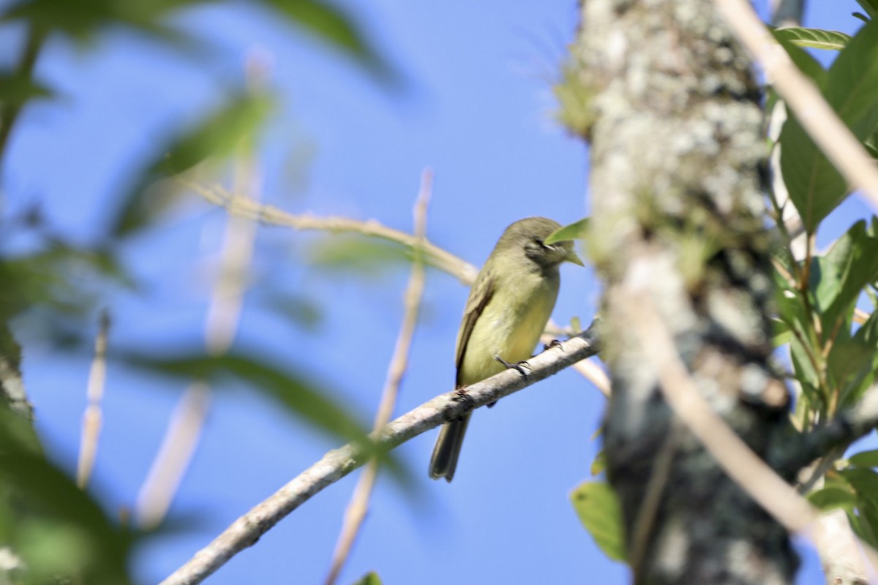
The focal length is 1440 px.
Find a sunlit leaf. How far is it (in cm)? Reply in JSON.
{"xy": [601, 517], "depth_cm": 70.0}
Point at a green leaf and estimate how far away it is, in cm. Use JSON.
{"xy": [189, 154], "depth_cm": 48.0}
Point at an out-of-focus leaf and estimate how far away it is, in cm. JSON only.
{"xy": [279, 392], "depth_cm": 47.4}
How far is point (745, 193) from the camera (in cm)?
59.2
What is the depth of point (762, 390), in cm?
56.6
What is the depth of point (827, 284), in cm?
83.9
